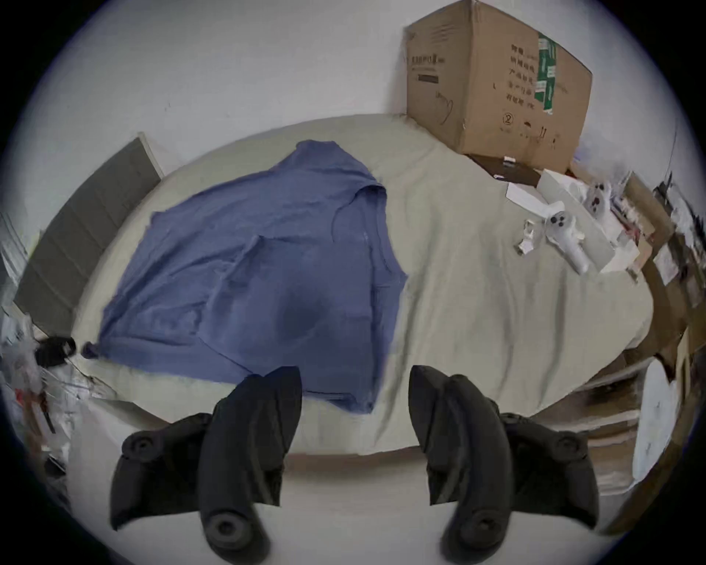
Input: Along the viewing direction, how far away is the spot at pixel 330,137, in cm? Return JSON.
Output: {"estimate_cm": 59.0}
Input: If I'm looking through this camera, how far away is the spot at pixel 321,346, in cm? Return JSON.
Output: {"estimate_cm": 19.8}
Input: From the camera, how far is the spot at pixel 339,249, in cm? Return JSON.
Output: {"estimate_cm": 27.5}
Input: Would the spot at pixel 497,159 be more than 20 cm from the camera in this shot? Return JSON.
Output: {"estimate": true}
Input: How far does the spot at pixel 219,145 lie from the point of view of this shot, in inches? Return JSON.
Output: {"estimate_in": 33.0}
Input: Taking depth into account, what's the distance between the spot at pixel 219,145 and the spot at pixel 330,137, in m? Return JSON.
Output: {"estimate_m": 0.762}
